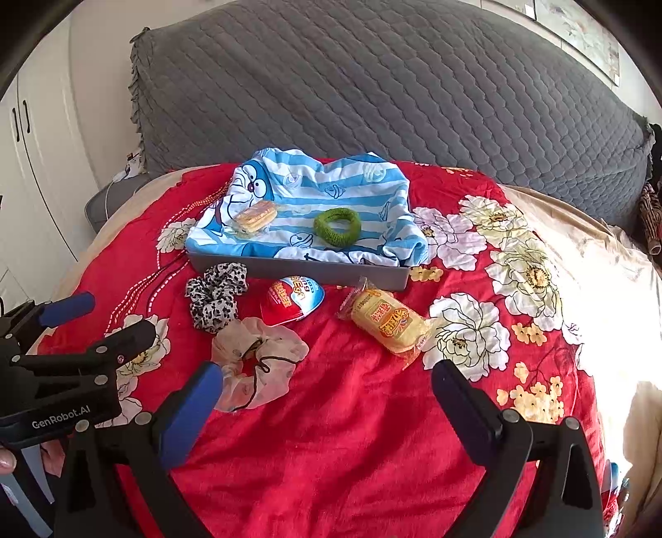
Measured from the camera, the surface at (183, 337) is 26.8 cm away.
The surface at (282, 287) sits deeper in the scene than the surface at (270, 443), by 7.7 cm.
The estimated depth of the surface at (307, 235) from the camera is 36.7 cm.
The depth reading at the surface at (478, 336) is 23.4 cm.
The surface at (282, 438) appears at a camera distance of 18.5 cm.
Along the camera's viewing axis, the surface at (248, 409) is 20.5 cm out.
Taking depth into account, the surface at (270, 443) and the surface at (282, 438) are 1.2 cm apart.
